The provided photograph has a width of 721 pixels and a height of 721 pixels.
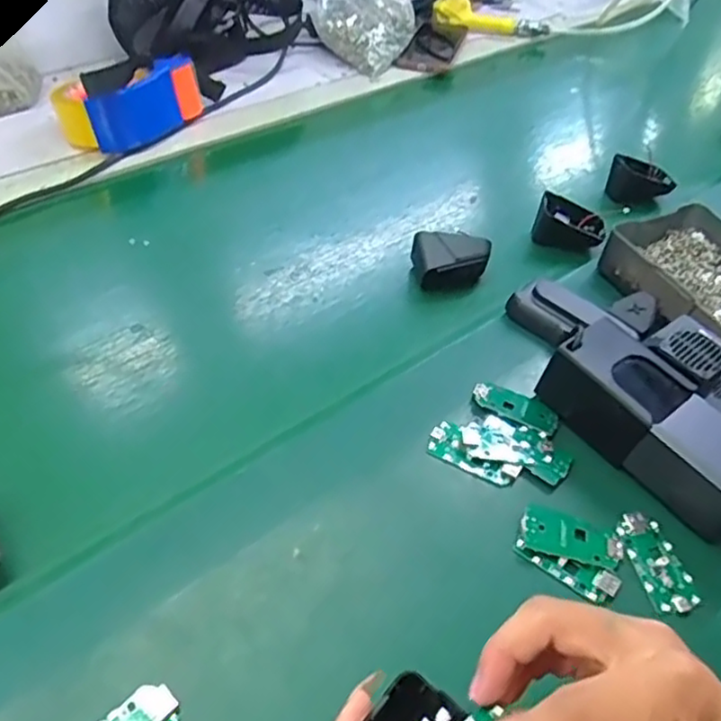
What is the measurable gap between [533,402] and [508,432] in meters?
0.038

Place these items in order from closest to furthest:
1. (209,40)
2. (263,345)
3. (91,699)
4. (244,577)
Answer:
(91,699), (244,577), (263,345), (209,40)

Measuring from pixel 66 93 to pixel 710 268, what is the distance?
2.215 feet

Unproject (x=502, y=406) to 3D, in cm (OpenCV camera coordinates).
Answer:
(10.5, 3.4, 48.0)

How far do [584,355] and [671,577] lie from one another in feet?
0.494

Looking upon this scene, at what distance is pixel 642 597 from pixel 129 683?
0.298 metres

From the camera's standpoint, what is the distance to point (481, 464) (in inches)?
17.57

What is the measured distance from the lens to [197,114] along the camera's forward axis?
0.759 metres

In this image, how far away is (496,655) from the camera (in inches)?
10.64

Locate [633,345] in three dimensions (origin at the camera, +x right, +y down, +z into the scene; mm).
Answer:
(194, -11, 464)

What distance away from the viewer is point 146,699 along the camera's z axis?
335 mm

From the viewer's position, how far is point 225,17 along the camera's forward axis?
949 mm

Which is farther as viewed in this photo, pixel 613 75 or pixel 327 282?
pixel 613 75

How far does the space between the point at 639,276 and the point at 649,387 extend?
156 mm

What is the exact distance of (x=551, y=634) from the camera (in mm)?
267

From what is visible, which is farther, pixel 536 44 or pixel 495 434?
pixel 536 44

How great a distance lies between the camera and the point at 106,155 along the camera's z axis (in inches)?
27.72

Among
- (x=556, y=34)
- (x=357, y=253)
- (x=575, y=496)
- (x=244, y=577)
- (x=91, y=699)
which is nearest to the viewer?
(x=91, y=699)

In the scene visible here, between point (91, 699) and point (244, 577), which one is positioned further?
point (244, 577)

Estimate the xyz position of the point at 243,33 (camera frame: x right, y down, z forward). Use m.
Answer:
(-0.174, -0.485, 0.967)

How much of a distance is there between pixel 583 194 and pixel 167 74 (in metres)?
0.497

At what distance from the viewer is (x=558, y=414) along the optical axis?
0.482 metres

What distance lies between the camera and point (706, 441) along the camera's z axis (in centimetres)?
41.9
